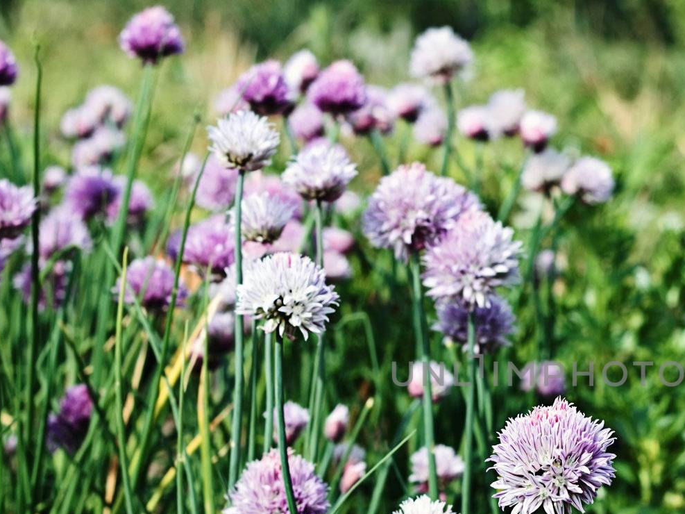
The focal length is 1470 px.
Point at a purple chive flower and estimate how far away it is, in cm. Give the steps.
Location: (552, 461)
Endpoints: (495, 494), (613, 430)
Span in the image = √((613 - 495)² + (494 - 430)²) = 134 px
Physical span ≈ 3.6 cm
Depth = focal length × physical span / span in the image = 1470 × 3.6 / 134 = 39.5 cm
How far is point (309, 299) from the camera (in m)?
0.42
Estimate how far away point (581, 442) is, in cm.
39.2
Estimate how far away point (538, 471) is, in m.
0.40
